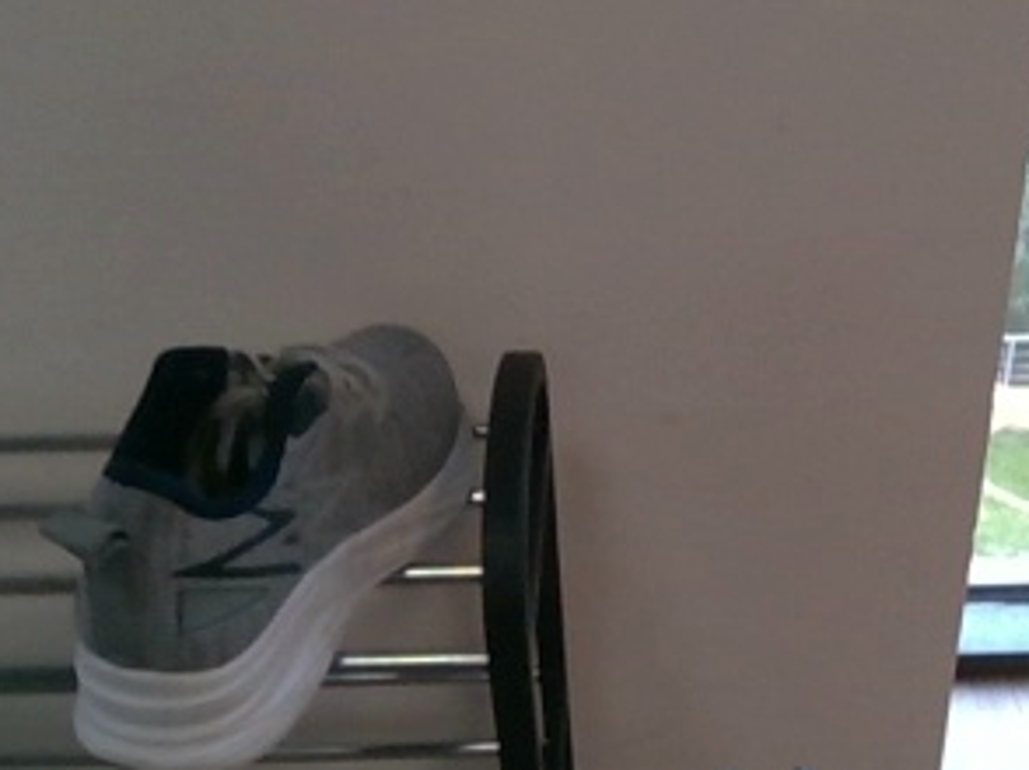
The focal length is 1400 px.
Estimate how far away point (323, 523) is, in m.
0.51
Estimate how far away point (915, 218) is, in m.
0.63
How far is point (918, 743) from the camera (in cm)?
81.6
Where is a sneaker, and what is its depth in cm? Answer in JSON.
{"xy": [271, 488], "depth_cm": 48.3}
